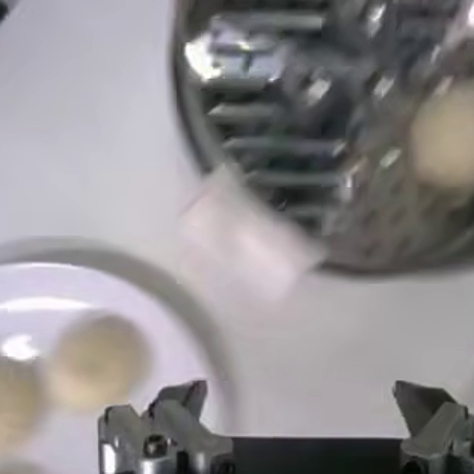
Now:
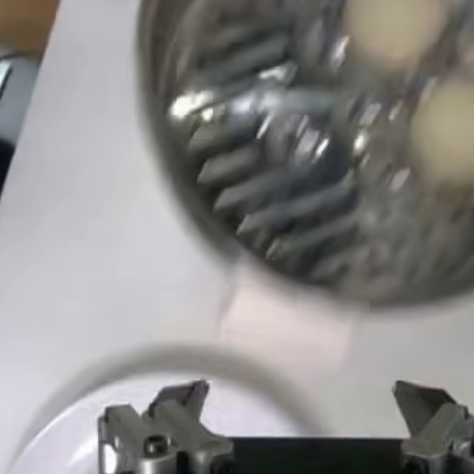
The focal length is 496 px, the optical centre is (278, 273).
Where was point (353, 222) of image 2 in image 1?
[335, 182]
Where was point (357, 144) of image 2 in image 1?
[362, 111]
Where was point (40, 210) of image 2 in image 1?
[25, 68]
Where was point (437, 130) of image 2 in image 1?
[440, 122]
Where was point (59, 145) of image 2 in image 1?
[68, 12]
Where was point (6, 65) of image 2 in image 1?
out of view
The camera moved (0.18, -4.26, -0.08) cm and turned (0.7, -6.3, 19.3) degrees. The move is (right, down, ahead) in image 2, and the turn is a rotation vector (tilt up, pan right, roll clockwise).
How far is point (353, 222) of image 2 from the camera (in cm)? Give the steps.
Same point in image 1: (335, 182)
Lens distortion: small
Corrected for the turn = (335, 182) rotated by (-0.7, 6.3, -19.3) degrees = (357, 164)
Shift in y = 164 - 222 = -58 px
Pixels from centre = 164 - 273 = -109 px
Depth = (focal length · move down - pixels from centre · move ahead) / shift = (496 · (-4.26) - (-109) · (-0.08)) / (-58) = (-2112.96 - 8.72) / (-58) = -2121.68 / (-58) = 36.6 cm
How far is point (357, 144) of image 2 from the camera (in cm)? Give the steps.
Same point in image 1: (362, 111)
Lens distortion: small
Corrected for the turn = (362, 111) rotated by (-0.7, 6.3, -19.3) degrees = (359, 87)
Shift in y = 87 - 144 = -57 px
Pixels from centre = 87 - 273 = -186 px
Depth = (focal length · move down - pixels from centre · move ahead) / shift = (496 · (-4.26) - (-186) · (-0.08)) / (-57) = (-2112.96 - 14.88) / (-57) = -2127.84 / (-57) = 37.3 cm
